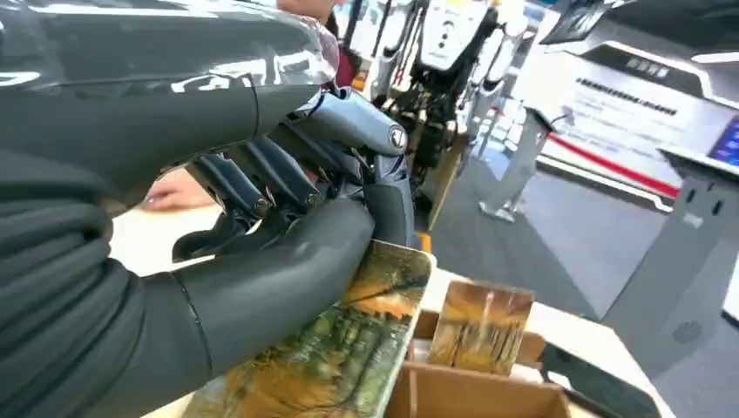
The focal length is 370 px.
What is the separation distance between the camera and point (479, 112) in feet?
5.642

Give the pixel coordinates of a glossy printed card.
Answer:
[349,348]
